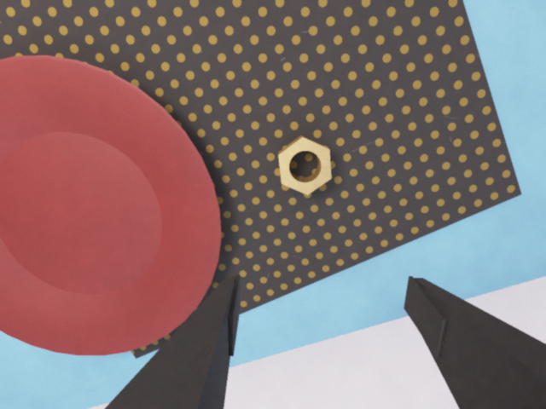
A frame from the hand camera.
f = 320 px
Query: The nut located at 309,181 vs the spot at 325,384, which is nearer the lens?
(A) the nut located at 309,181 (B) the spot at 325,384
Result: (A) the nut located at 309,181
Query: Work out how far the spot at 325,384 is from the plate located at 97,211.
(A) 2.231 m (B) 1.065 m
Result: (B) 1.065 m
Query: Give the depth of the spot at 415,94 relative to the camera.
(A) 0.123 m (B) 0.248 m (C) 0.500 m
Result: (B) 0.248 m
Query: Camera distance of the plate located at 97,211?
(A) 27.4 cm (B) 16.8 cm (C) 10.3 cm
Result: (A) 27.4 cm
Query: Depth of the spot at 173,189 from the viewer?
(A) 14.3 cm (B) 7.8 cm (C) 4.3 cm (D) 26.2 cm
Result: (D) 26.2 cm
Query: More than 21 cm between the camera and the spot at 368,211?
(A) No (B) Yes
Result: (B) Yes
